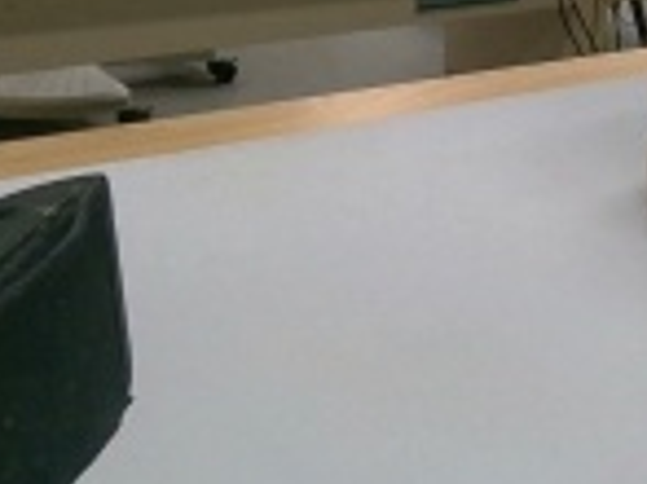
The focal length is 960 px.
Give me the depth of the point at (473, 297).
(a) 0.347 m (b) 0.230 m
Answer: a
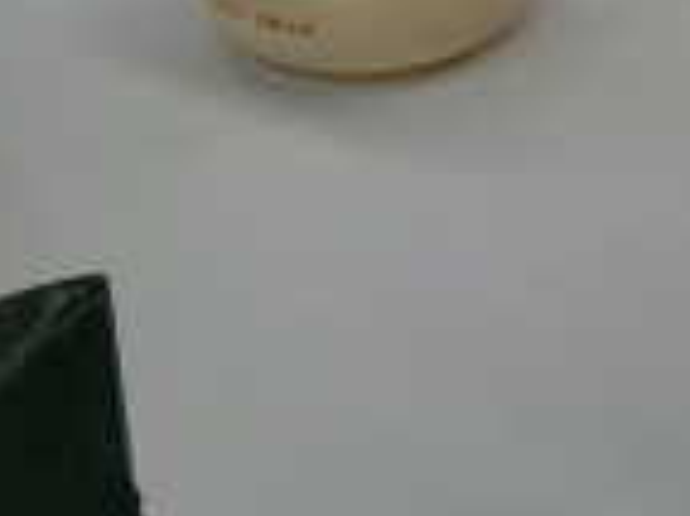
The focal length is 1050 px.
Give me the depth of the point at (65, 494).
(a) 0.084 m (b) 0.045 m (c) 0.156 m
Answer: a
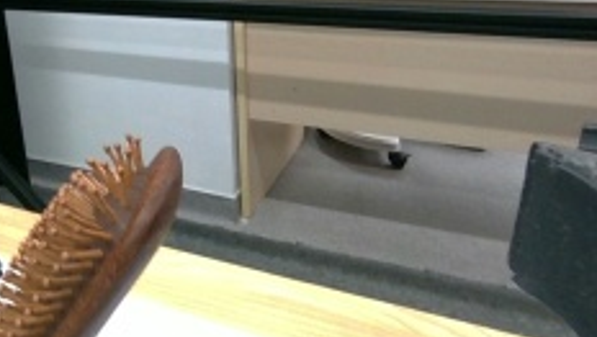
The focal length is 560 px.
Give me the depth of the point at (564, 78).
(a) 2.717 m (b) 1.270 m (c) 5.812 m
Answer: b
